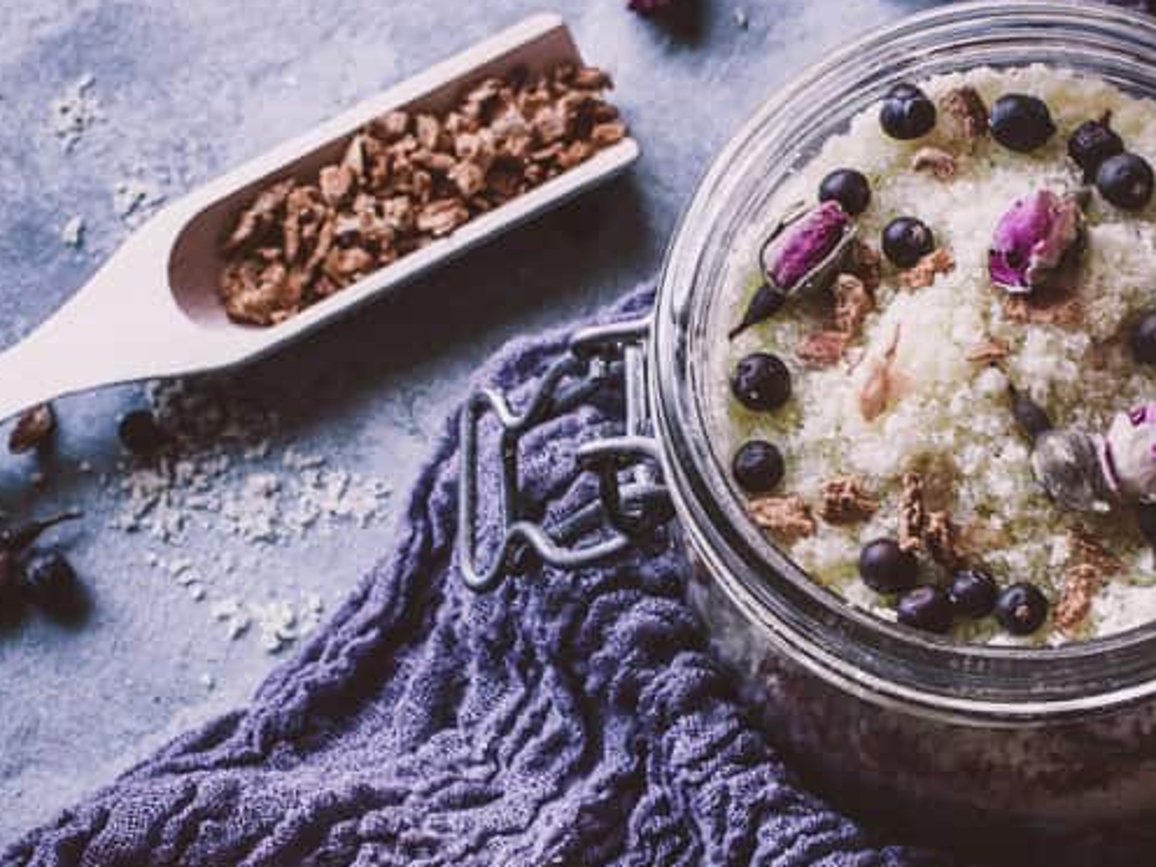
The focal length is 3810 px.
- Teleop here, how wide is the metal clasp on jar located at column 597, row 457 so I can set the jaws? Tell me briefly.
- It's about 31 mm across.
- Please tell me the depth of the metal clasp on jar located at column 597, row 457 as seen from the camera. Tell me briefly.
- It's 508 mm away.
